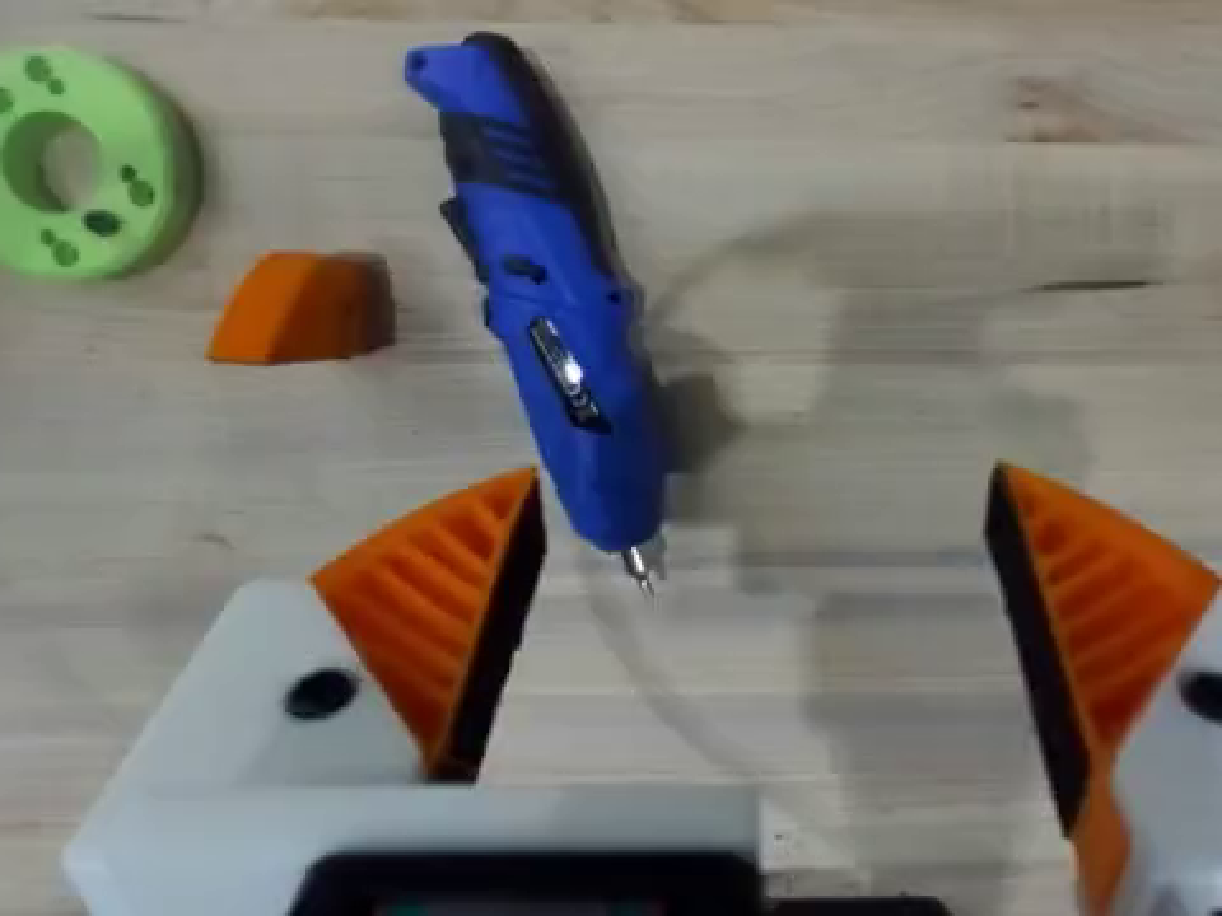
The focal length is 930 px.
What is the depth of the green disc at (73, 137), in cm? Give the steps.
True size ~ 8.5 cm
Endpoints: (73, 49), (73, 278)
Apparent size = 278 - 49 = 229 px
Distance from the camera = focal length * true size / apparent size = 930 * 8.5 / 229 = 34.5 cm
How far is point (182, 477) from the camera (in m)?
0.391
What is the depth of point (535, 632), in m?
0.404
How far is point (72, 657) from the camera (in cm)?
40.0
